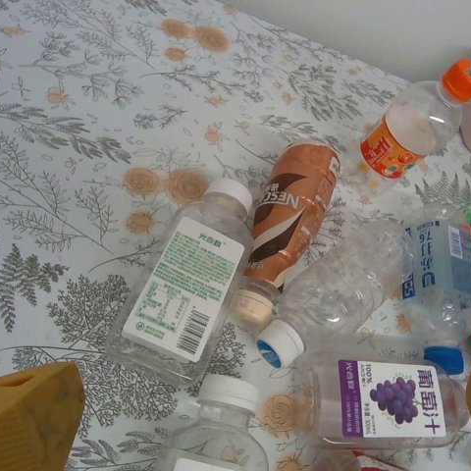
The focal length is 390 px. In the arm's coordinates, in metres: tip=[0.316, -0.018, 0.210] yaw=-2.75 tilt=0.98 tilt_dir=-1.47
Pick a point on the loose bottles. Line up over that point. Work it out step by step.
Loose bottles: at (246, 245)
Going straight down, the gripper lands at: (160, 414)
Offset right in the picture ≈ 0.046 m
Offset up in the picture ≈ 0.116 m
Picture right, in the arm's axes = (cos(yaw), sin(yaw)) = (cos(-2.75), sin(-2.75)) = (-0.924, -0.382)
Picture up, in the arm's axes = (-sin(yaw), cos(yaw)) = (0.382, -0.924)
Move = offset right × picture right + offset up × picture up = 0.046 × (-0.924, -0.382) + 0.116 × (0.382, -0.924) = (0.002, -0.125) m
Target = tip + move = (0.316, -0.018) + (0.002, -0.125) = (0.318, -0.143) m
Length of the move = √(0.002² + (-0.125)²) = 0.125 m
Already lined up (within 0.02 m)? 0.125 ≥ 0.02, so no
